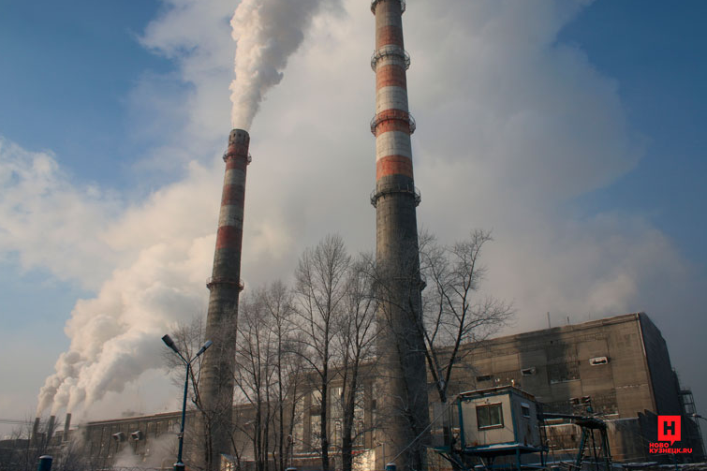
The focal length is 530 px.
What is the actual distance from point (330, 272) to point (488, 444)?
11.3 meters

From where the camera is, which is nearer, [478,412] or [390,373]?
[478,412]

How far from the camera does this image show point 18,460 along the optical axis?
46515 mm

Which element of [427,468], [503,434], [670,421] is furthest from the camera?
[670,421]

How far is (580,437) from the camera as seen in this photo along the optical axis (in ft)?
95.5

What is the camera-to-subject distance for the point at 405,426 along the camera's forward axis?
1062 inches

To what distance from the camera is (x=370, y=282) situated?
26084 millimetres

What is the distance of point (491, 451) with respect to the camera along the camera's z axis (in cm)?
1838

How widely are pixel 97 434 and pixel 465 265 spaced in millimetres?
57256

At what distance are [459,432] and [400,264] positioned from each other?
11.0 metres

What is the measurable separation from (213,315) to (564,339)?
2555cm

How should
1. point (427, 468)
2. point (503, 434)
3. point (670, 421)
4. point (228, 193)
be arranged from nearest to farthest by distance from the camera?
point (503, 434), point (427, 468), point (670, 421), point (228, 193)

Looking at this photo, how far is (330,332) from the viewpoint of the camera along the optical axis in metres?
24.9

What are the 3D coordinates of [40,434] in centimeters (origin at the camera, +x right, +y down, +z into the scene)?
(-3201, 2041, 5396)

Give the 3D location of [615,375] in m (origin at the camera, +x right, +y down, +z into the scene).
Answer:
(16.71, 8.95, 33.47)

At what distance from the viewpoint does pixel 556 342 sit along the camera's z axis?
1431 inches

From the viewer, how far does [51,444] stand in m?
56.6

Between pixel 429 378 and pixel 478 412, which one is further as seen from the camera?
pixel 429 378

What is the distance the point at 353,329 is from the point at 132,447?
153ft

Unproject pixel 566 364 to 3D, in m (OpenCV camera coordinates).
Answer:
(14.33, 8.71, 35.42)

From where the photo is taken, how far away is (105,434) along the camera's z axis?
62255 millimetres

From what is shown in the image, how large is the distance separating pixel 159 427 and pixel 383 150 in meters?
41.8

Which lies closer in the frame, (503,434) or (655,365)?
(503,434)
